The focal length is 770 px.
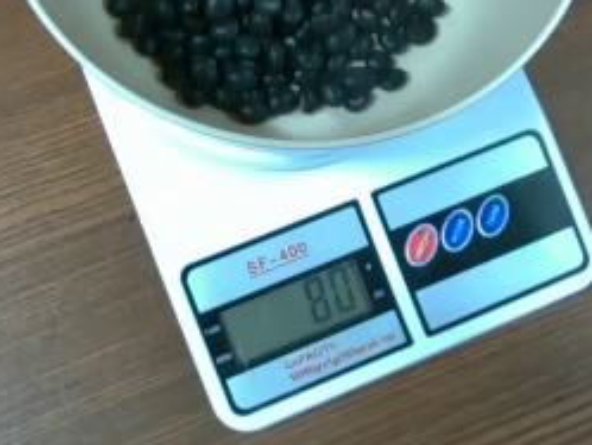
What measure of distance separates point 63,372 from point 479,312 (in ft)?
0.50

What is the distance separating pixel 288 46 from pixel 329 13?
17mm

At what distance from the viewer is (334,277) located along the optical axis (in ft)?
0.90

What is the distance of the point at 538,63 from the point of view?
313 millimetres

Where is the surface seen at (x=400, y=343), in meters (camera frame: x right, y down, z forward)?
(0.037, 0.043, 0.276)

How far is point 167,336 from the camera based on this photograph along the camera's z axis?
0.29 metres

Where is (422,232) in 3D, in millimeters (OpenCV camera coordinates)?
(45, 3, 278)

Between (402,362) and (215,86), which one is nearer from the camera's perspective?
(215,86)

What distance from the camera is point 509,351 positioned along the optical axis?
0.29 metres

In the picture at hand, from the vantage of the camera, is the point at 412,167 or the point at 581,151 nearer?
the point at 412,167

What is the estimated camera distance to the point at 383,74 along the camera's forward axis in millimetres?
260

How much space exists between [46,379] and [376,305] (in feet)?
0.40

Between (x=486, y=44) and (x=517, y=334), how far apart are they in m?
0.12

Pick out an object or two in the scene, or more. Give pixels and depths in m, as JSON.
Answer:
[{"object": "scale", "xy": [483, 303], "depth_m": 0.279}]

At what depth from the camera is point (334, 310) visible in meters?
0.27

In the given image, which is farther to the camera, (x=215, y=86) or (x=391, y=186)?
(x=391, y=186)

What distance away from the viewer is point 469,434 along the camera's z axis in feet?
0.95

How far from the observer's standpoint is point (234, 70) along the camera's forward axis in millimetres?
251
